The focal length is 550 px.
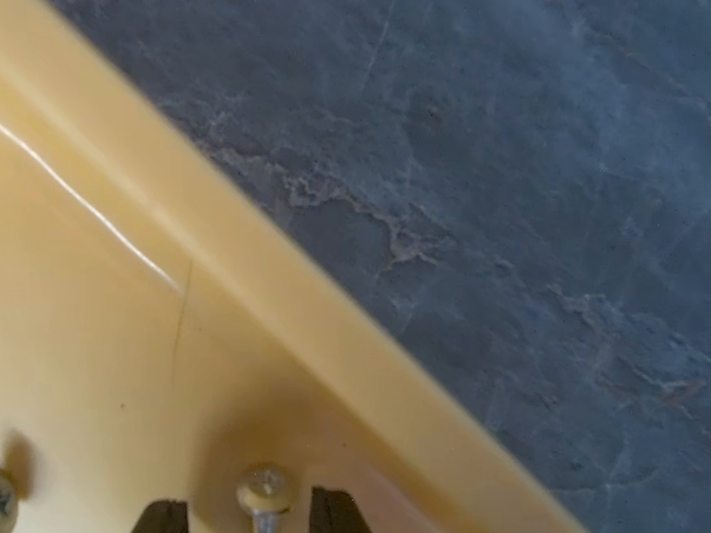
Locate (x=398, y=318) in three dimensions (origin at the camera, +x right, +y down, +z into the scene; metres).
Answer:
(0.007, 0.010, 0.116)

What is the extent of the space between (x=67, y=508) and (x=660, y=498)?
0.420 ft

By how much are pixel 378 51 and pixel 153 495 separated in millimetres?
93

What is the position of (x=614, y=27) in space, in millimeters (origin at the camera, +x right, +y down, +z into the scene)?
(52, -47, 125)

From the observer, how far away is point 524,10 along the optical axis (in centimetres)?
11.8

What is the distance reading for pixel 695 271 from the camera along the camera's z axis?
5.41 inches

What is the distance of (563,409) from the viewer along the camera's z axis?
130 mm

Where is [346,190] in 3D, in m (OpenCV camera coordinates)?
(-0.003, -0.015, 0.110)

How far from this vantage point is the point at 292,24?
0.339ft

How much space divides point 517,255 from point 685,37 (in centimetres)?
5.7

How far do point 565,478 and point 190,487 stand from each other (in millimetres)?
81

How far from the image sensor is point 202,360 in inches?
4.06

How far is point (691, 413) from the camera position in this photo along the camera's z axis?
0.14 meters

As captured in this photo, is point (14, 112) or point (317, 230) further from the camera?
point (317, 230)

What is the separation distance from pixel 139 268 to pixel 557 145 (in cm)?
8.9

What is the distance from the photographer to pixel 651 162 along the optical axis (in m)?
0.13

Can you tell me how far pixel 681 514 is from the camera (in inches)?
5.63

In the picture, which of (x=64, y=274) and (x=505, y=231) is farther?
(x=505, y=231)

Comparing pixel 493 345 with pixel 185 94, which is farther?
pixel 493 345

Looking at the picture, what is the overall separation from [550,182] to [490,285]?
0.078 ft

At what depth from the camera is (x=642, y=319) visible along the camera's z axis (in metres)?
0.13
